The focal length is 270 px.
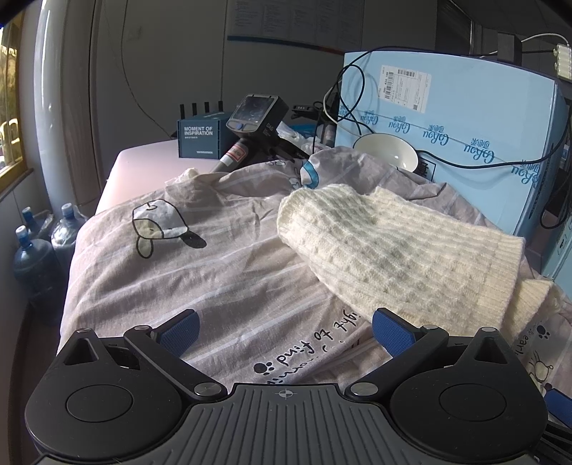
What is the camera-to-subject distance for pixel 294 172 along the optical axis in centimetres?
38.0

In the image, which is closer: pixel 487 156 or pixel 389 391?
pixel 389 391

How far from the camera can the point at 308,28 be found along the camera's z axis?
1.533 meters

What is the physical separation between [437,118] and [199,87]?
5.259 ft

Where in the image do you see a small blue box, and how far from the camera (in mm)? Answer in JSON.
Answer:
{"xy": [200, 137], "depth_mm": 544}

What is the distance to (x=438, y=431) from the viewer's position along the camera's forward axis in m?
0.040

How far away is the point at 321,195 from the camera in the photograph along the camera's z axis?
27.1cm

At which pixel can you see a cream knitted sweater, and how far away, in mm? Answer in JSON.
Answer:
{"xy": [400, 247], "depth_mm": 212}

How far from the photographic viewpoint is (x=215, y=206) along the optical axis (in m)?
0.319

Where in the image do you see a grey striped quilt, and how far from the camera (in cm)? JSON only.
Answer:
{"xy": [200, 264], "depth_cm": 23.3}

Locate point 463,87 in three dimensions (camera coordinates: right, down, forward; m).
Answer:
(0.261, -0.236, 0.278)

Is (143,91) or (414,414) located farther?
(143,91)

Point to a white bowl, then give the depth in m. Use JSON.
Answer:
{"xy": [387, 150], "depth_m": 0.415}

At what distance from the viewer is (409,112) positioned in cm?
39.4

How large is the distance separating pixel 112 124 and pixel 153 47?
0.555 meters

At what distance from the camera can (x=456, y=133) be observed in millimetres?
319

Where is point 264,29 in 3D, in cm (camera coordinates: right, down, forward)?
(-16.2, -153.1, 141.6)

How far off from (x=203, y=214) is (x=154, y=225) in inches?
2.49

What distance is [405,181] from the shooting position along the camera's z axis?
346 mm

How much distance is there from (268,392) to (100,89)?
5.908 ft

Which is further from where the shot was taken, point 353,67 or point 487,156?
point 353,67
